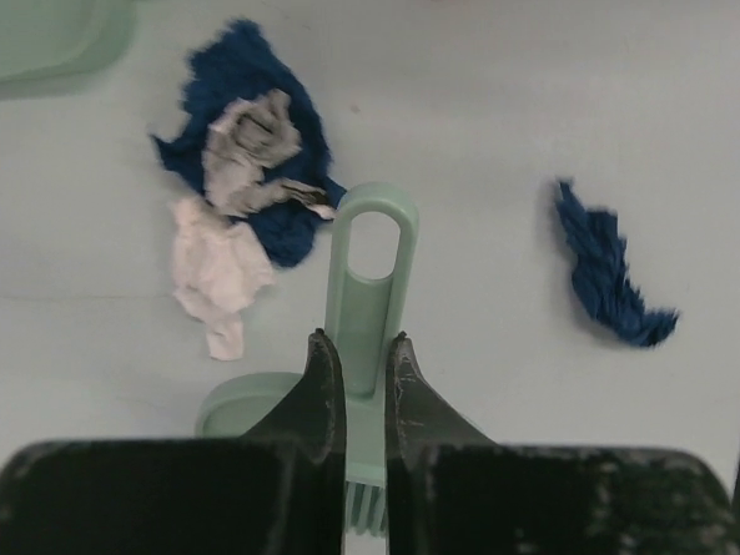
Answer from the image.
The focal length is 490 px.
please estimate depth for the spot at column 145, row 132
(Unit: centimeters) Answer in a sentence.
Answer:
The estimated depth of the spot at column 145, row 132 from the camera is 30.2 cm.
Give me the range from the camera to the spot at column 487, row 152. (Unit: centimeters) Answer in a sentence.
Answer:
The distance between the lens and the spot at column 487, row 152 is 28.1 cm.
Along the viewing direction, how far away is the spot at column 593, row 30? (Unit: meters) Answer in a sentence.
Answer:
The spot at column 593, row 30 is at a depth of 0.274 m.
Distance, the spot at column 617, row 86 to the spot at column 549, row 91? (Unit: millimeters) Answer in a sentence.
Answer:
Measured in 3D, the distance from the spot at column 617, row 86 to the spot at column 549, row 91 is 37 mm.
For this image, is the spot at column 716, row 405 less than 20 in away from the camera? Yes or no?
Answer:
yes
